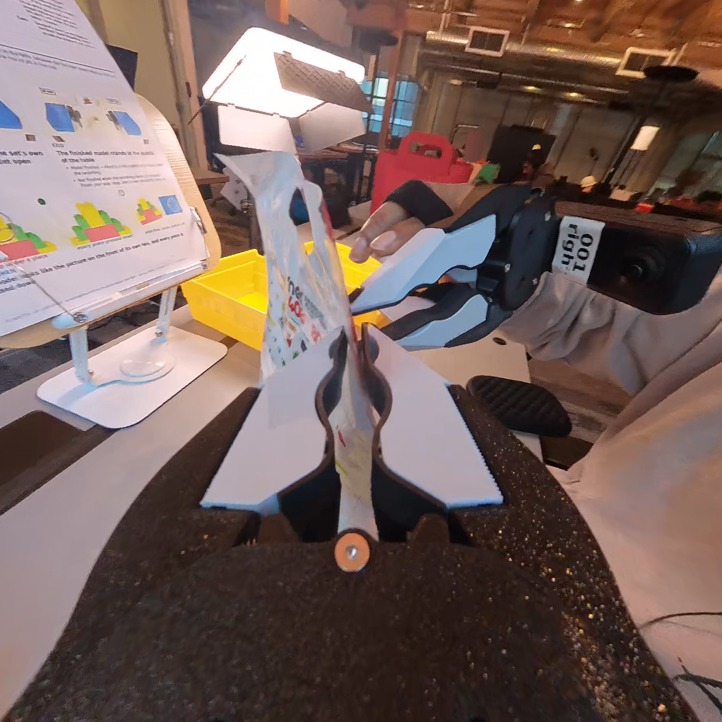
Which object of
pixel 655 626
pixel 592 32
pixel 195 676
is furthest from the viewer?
pixel 592 32

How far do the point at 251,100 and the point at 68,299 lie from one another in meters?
0.565

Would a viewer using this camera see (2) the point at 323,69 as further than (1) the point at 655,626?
Yes

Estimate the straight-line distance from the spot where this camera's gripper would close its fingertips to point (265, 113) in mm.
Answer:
791

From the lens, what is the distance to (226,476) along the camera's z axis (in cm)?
6.9

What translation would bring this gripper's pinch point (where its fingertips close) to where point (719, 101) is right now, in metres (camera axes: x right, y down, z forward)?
(5.262, -3.791, 4.293)

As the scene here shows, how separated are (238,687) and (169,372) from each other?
553 mm

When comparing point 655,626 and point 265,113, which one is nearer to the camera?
point 655,626

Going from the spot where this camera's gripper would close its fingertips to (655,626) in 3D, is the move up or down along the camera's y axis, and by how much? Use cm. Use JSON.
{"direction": "down", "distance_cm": 23.7}

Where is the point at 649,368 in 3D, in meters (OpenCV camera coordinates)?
(0.341, 0.009, 0.359)

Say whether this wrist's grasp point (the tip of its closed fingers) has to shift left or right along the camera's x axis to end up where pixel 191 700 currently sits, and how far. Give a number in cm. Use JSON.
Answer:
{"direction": "left", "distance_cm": 2.1}

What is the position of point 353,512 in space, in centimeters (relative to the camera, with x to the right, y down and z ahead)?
(-0.9, 18.4, 36.8)

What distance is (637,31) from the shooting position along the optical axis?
4575 millimetres

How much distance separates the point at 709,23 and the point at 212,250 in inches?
291.65

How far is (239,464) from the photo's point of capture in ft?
0.235

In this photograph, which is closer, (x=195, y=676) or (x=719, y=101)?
(x=195, y=676)

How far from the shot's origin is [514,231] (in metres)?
0.179

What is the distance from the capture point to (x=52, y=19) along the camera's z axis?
334 mm

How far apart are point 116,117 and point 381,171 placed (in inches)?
35.75

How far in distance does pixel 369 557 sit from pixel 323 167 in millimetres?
4298

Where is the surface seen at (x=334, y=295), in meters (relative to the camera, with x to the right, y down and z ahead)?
(-0.011, -0.027, 0.125)

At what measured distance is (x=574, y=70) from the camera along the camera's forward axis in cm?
498.9

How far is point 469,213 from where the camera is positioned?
15.9cm

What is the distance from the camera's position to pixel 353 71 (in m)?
0.529

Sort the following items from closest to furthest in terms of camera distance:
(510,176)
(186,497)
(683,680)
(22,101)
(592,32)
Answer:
(186,497) < (683,680) < (22,101) < (510,176) < (592,32)

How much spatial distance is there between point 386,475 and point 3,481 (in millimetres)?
492

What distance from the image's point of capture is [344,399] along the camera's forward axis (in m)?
0.143
